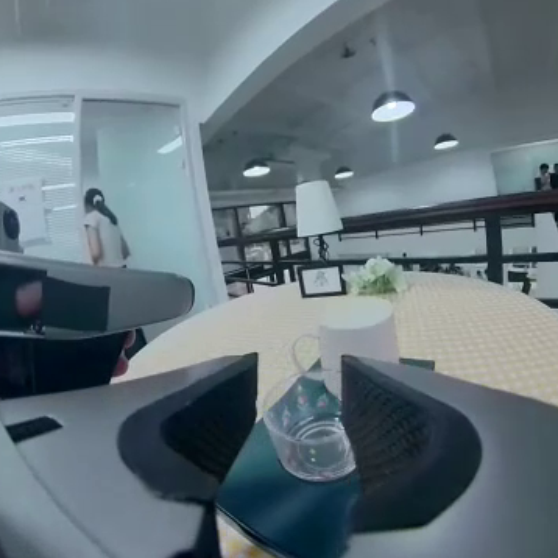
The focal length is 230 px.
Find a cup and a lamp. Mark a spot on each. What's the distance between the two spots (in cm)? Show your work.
Cup: at (317, 420), depth ≈ 18.9 cm
Lamp: at (320, 220), depth ≈ 74.0 cm
Gap across the image ≈ 24.5 cm
Depth gap = 74.0 - 18.9 = 55.1 cm
Total distance = sqrt(gap across the image^2 + depth gap^2) = sqrt(24.5^2 + 55.1^2) = 60.3 cm
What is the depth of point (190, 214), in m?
2.047
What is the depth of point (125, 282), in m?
0.087
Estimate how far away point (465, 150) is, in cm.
421.0
